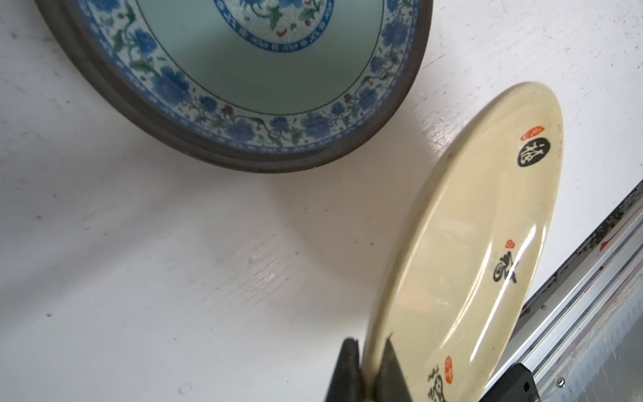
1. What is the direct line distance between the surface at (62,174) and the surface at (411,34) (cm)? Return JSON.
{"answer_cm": 15.7}
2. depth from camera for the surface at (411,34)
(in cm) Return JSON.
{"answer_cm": 14.5}
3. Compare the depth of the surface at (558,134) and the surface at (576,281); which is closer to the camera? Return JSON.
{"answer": "surface at (558,134)"}
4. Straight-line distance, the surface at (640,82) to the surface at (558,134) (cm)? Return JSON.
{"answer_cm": 21.8}
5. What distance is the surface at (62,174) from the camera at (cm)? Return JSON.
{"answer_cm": 13.1}
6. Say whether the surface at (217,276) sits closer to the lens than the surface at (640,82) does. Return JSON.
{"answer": true}
